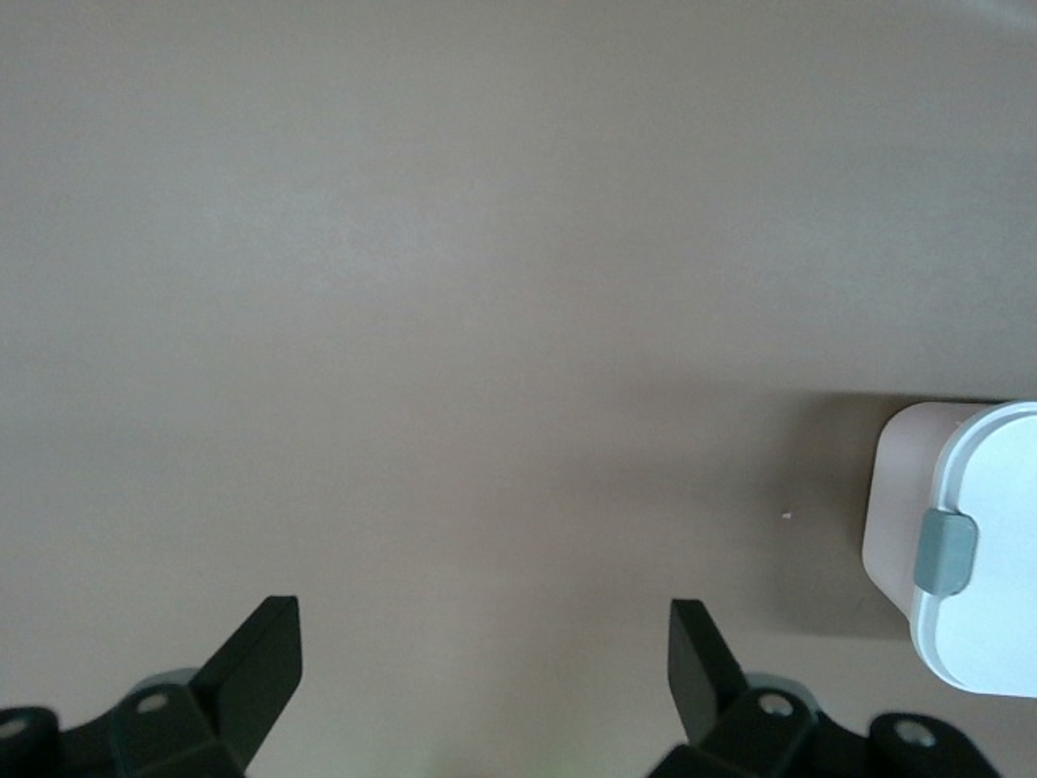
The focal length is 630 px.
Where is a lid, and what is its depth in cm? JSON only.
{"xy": [974, 615], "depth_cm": 48.3}
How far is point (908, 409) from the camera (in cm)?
59.0
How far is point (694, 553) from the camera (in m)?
0.642
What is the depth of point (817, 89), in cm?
57.2
